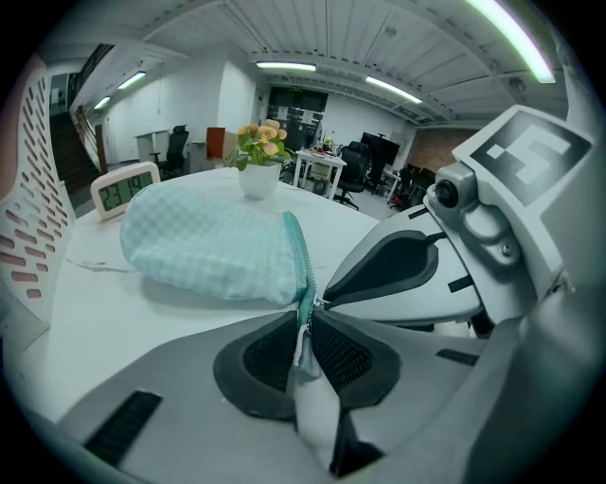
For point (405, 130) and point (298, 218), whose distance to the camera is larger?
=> point (405, 130)
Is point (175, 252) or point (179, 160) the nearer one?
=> point (175, 252)
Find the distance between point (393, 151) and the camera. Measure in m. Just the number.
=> 3.29
